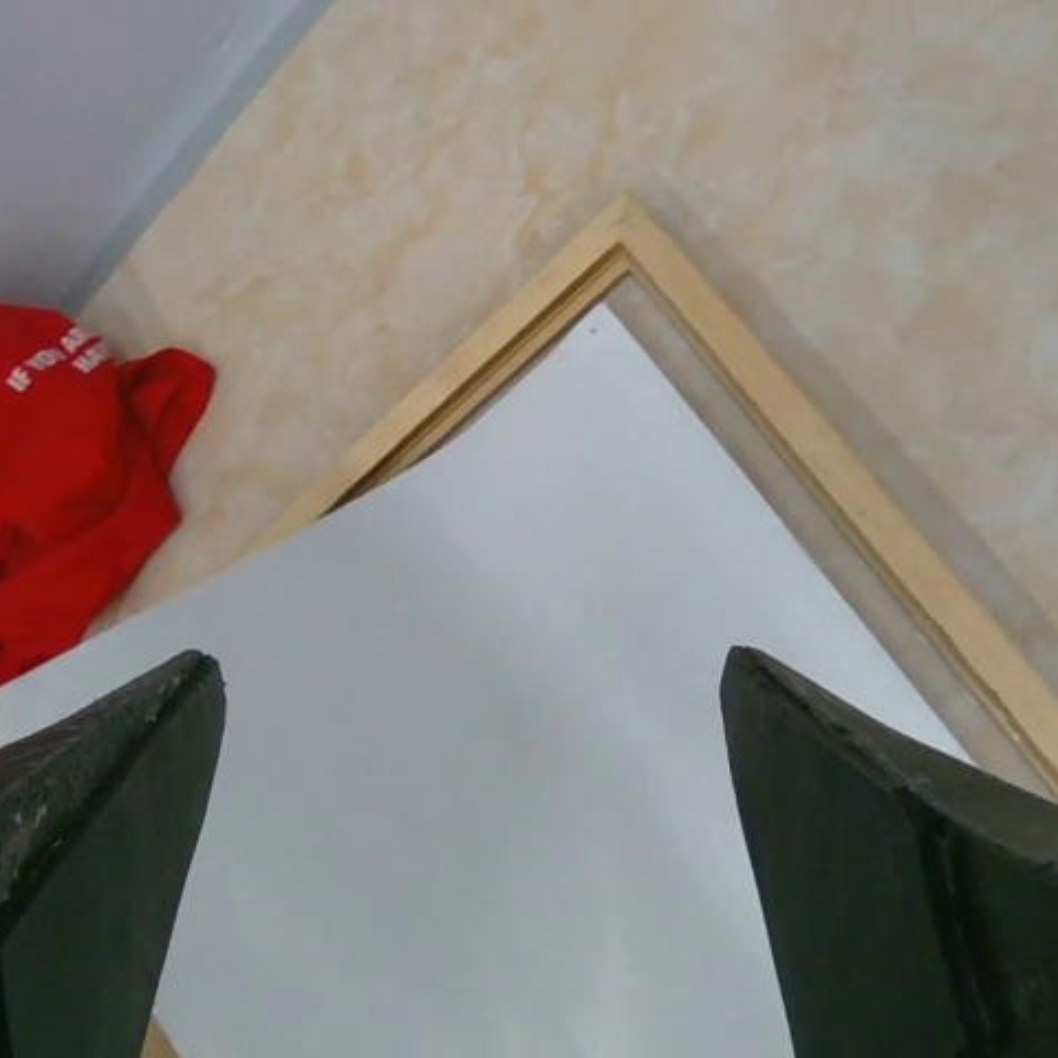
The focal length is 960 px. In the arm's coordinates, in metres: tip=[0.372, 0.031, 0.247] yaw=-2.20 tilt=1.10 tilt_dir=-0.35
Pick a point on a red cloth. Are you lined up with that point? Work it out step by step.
Red cloth: pixel (25, 430)
Spot straight below the gripper: (780, 676)
Gap right in the image ≈ -0.324 m
Gap up in the image ≈ 0.114 m
Image right, in the arm's axes = (cos(yaw), sin(yaw)) = (cos(-2.20), sin(-2.20)) = (-0.589, -0.808)
Image up, in the arm's axes = (-sin(yaw), cos(yaw)) = (0.808, -0.589)
Move = gap right × image right + gap up × image up = -0.324 × (-0.589, -0.808) + 0.114 × (0.808, -0.589) = (0.283, 0.195) m
New position = tip + move = (0.372, 0.031) + (0.283, 0.195) = (0.655, 0.226) m
Distance to move = √(0.283² + 0.195²) = 0.344 m
Lined up (within 0.02 m)? 0.344 ≥ 0.02, so no
